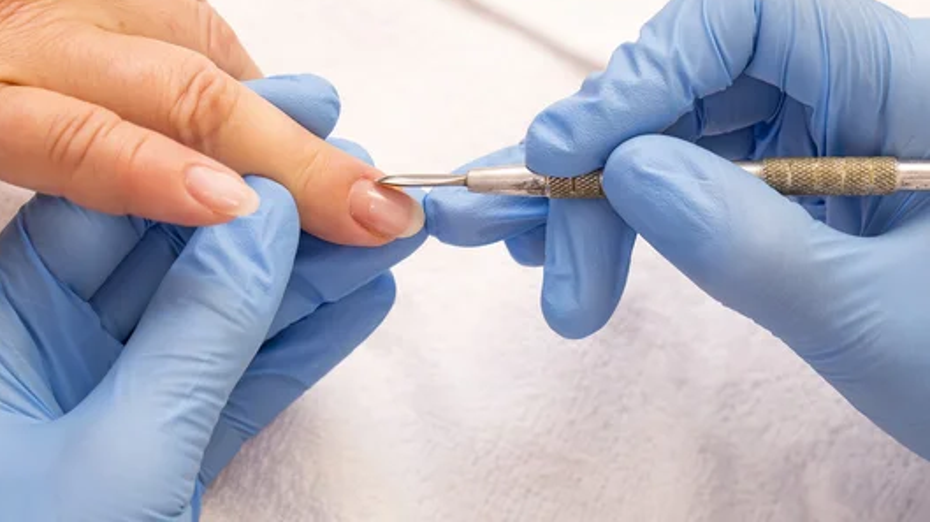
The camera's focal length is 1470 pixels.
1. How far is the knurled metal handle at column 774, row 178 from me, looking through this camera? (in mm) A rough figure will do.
around 237 mm
